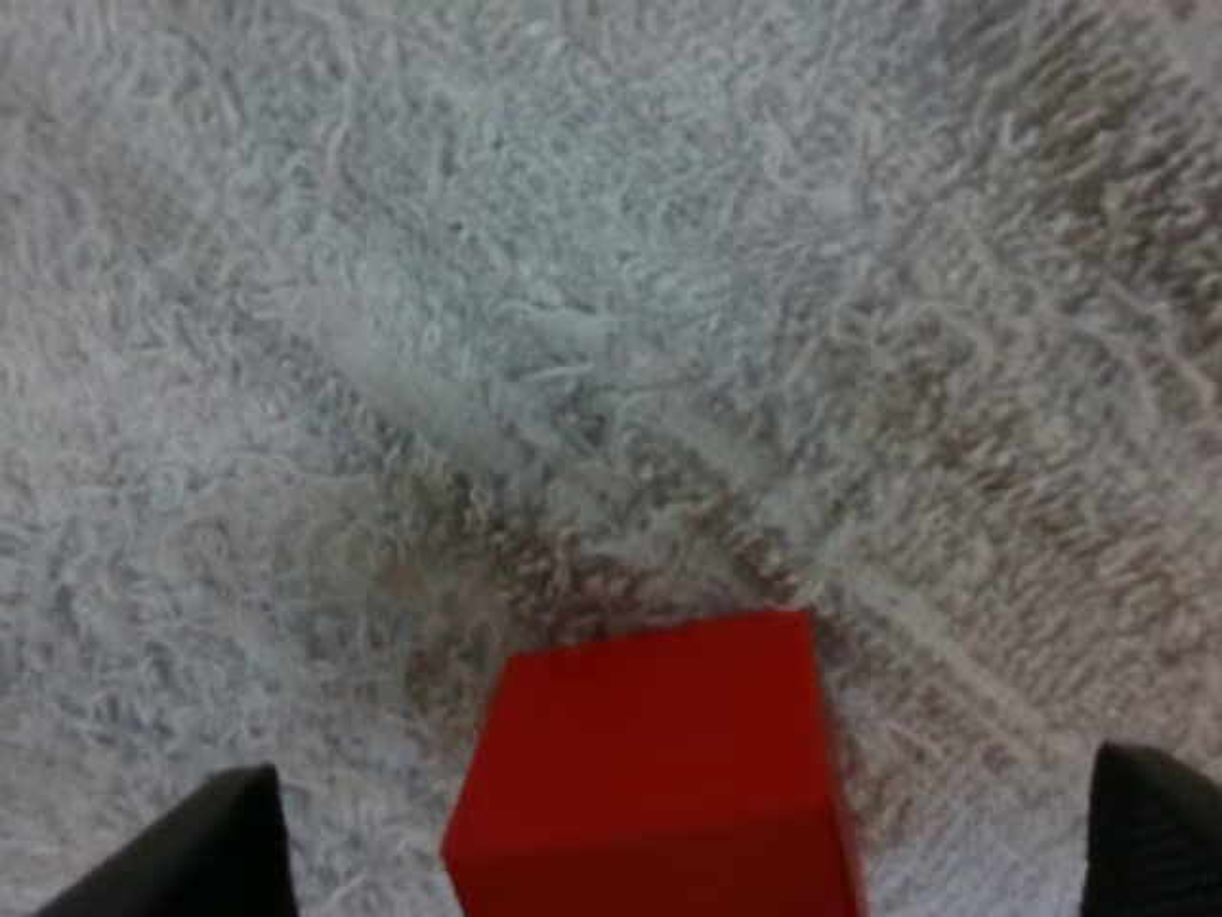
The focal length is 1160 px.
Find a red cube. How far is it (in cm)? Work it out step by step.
Pixel: (652, 778)
Endpoints: (472, 764), (833, 764)
Apparent span = 833 - 472 = 361 px
True span ≈ 3.7 cm
Depth = focal length · true span / apparent span = 1160 · 3.7 / 361 = 11.9 cm
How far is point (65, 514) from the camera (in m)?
0.149
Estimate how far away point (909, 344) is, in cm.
13.1
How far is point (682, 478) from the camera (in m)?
0.140
